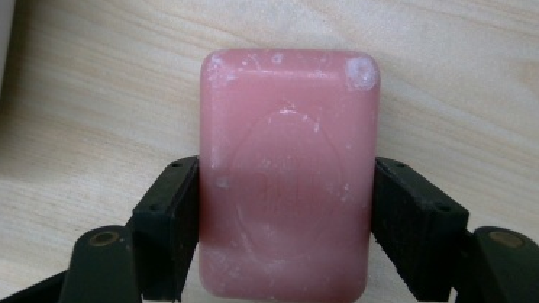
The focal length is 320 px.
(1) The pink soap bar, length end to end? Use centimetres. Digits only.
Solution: 6.5
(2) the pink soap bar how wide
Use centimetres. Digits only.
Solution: 4.5
